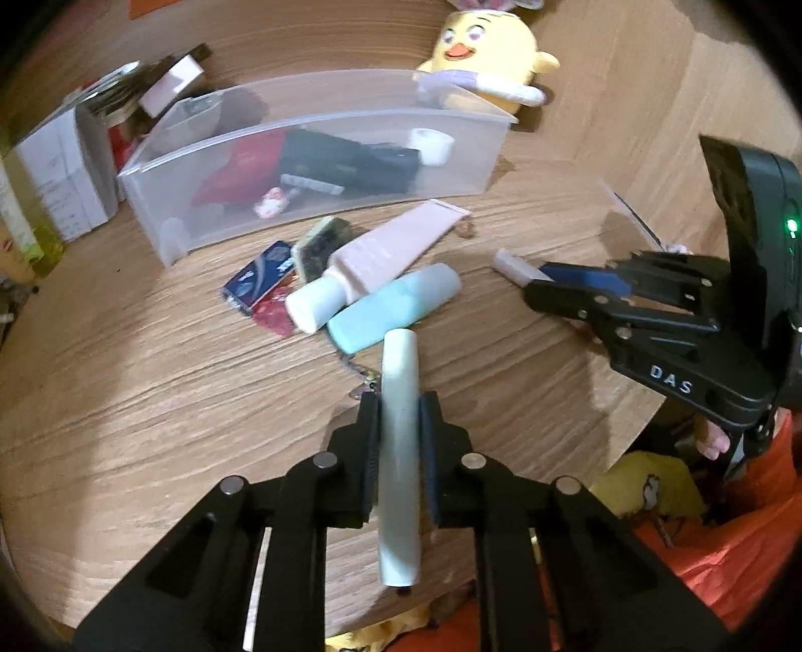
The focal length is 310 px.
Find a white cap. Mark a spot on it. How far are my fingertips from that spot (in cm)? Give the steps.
Where the fingertips would meet: pixel (399, 404), depth ≈ 13.1 cm
White cap: pixel (313, 304), depth ≈ 13.5 cm
Forward = object depth - fingertip depth = 13.5 - 13.1 = 0.4 cm
Right of the fingertips ≈ -3.9 cm
Down from the fingertips ≈ -4.3 cm
Straight-line distance = √(forward² + right² + down²) = √(0.4² + (-3.9)² + (-4.3)²) = 5.8 cm
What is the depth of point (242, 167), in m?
0.141
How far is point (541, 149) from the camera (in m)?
0.331
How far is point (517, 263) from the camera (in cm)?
17.4
